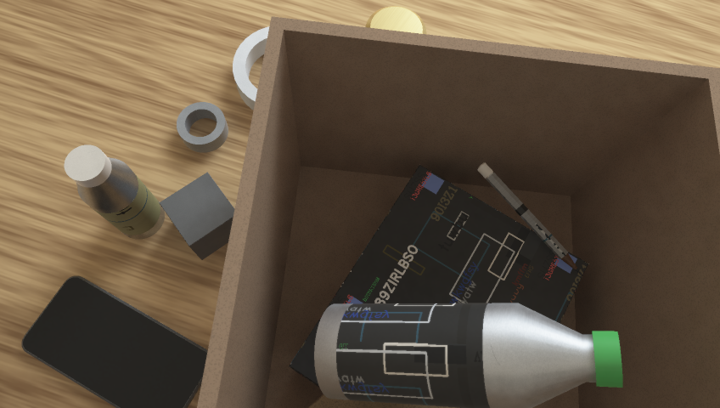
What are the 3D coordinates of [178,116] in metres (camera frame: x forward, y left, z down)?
(0.548, 0.185, -0.090)

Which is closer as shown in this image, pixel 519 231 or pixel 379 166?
pixel 519 231

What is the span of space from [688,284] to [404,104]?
233 millimetres

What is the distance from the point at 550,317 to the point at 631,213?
0.347 ft

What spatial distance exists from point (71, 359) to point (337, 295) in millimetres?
246

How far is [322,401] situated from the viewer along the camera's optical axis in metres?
0.372

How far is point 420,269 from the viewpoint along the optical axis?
0.449 m

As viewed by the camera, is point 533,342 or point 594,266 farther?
point 594,266

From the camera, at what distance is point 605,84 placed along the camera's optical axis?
37.1 cm

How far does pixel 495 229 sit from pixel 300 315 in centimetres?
19.4

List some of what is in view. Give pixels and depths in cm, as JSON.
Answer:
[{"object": "pencil", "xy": [526, 215], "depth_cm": 45.8}, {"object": "bottle", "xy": [457, 355], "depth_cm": 30.1}, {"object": "phone", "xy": [115, 349], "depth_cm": 47.8}]

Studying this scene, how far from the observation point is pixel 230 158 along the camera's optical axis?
0.556 meters

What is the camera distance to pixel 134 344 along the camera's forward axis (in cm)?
48.0

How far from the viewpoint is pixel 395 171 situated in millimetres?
543

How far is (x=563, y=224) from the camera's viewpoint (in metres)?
0.546

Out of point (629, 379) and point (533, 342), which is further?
point (629, 379)

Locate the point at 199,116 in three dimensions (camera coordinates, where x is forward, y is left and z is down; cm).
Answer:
(56.4, 16.8, -9.2)

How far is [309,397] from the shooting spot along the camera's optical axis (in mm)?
478
